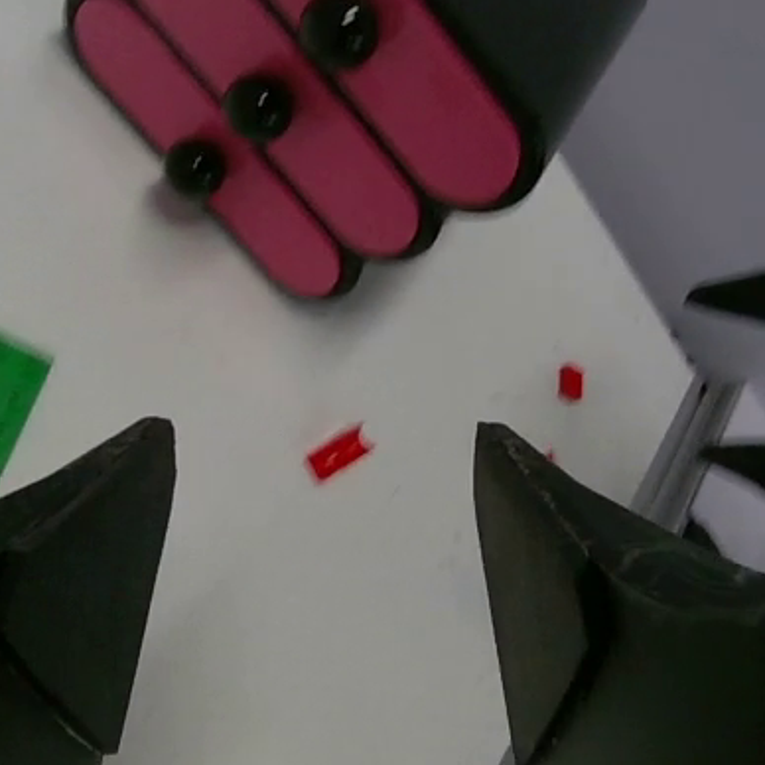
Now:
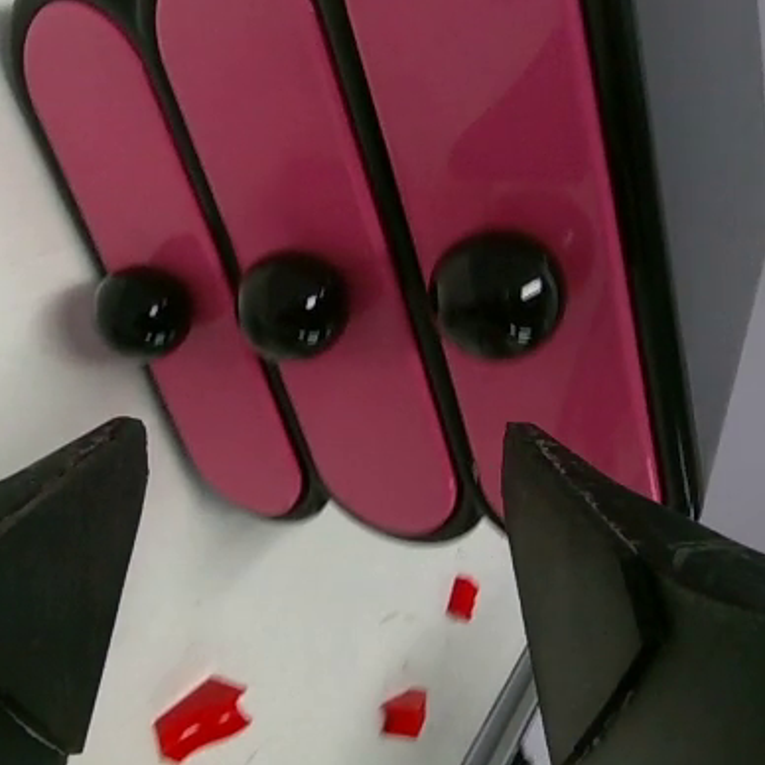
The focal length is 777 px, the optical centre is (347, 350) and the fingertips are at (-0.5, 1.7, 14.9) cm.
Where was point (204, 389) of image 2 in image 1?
[253, 211]
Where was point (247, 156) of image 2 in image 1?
[202, 33]
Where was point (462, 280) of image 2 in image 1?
[314, 27]
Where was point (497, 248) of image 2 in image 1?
[327, 2]
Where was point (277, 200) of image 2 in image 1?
[226, 50]
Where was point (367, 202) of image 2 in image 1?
[270, 25]
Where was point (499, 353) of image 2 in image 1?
[352, 59]
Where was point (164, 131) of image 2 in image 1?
[161, 45]
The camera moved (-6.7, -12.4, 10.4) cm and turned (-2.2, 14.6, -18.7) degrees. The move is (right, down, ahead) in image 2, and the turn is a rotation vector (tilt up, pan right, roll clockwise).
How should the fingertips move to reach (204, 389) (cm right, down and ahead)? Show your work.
Same point in image 1: (253, 211)
Lens distortion: small
Without the rotation = (253, 211) rotated by (2.2, -14.6, 18.7) degrees = (103, 113)
Parallax in y = 113 - 389 = -276 px
Pixels from centre = 113 - 350 = -237 px
Depth = (focal length * move down - pixels from centre * move ahead) / parallax = (777 * (-12.4) - (-237) * 10.4) / (-276) = (-9634.8 - (-2464.8)) / (-276) = -7170 / (-276) = 26.0 cm
Right of the camera = (x - centre x) * depth / focal length = (204 - 347) * 26.0 / 777 = -4.8 cm
Down from the camera = (y - centre y) * depth / focal length = (389 - 350) * 26.0 / 777 = 1.3 cm
Offset = (right, down, depth) - fingertips = (-4.8, 1.3, 26.0) - (-0.5, 1.7, 14.9) = (-4.3, -0.4, 11.1) cm
Between the fingers? no
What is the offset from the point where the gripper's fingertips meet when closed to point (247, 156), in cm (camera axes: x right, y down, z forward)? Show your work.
Same point in image 1: (202, 33)
Lens distortion: small
Without the rotation = (202, 33) rotated by (2.2, -14.6, 18.7) degrees = (110, -91)
Parallax in y = -91 - 156 = -247 px
Pixels from centre = -91 - 350 = -441 px
Depth = (focal length * move down - pixels from centre * move ahead) / parallax = (777 * (-12.4) - (-441) * 10.4) / (-247) = (-9634.8 - (-4586.4)) / (-247) = -5048.4 / (-247) = 20.4 cm
Right of the camera = (x - centre x) * depth / focal length = (247 - 347) * 20.4 / 777 = -2.6 cm
Down from the camera = (y - centre y) * depth / focal length = (156 - 350) * 20.4 / 777 = -5.1 cm
Offset = (right, down, depth) - fingertips = (-2.6, -5.1, 20.4) - (-0.5, 1.7, 14.9) = (-2.1, -6.8, 5.5) cm
Between the fingers? no
